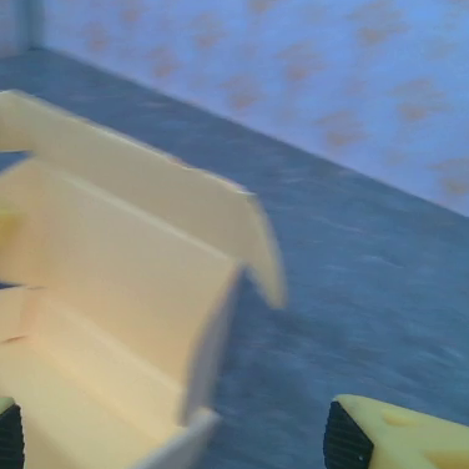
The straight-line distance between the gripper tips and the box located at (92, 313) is 21.0 centimeters.
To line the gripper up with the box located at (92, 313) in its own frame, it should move 4.9 centimeters to the left and 10.1 centimeters down.
